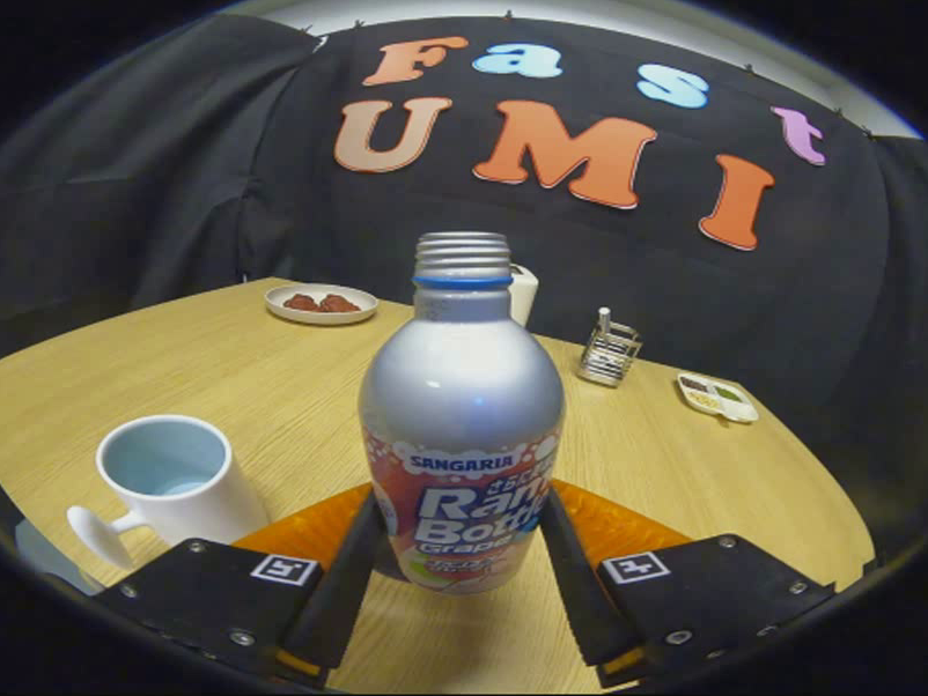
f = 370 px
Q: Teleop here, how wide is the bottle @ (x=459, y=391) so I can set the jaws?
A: ~0.061 m
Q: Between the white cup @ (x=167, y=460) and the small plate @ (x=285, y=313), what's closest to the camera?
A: The white cup
